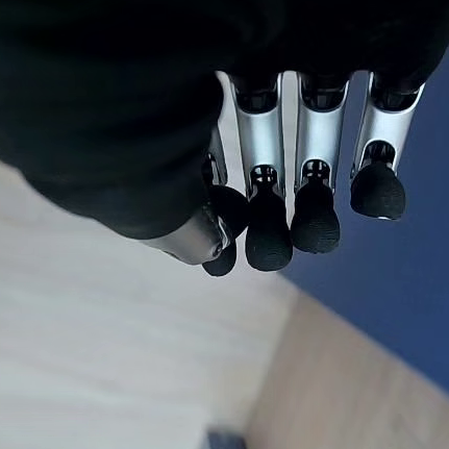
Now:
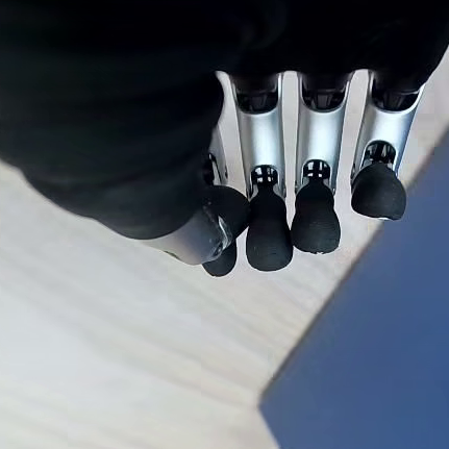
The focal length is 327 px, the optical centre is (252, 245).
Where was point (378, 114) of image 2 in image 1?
on the gripper
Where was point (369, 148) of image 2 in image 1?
on the gripper
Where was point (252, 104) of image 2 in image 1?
on the gripper
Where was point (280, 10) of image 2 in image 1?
on the gripper
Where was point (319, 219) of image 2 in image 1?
on the gripper
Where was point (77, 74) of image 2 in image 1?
on the gripper
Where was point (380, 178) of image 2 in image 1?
on the gripper
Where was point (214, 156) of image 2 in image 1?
on the gripper
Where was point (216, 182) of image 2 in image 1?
on the gripper
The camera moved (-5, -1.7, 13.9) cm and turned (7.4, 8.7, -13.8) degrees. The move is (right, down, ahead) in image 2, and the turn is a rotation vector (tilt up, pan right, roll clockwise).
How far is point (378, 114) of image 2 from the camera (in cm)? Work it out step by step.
In image 1: it moves with the camera, so can't triangulate
Depth by eye ≈ 11.7 cm
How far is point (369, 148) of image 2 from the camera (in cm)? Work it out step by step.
In image 1: it moves with the camera, so can't triangulate
Depth by eye ≈ 12.6 cm
